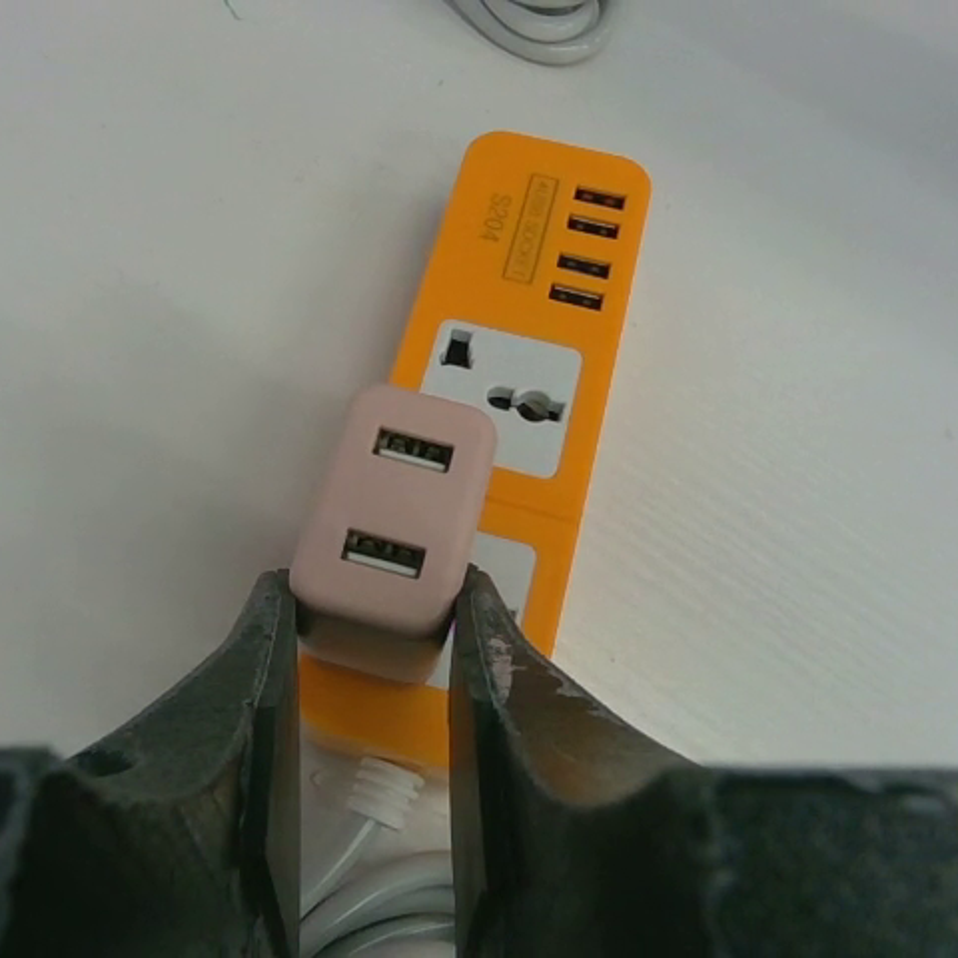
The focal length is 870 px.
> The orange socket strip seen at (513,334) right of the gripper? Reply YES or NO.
YES
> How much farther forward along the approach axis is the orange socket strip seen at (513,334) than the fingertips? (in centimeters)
~7.0cm
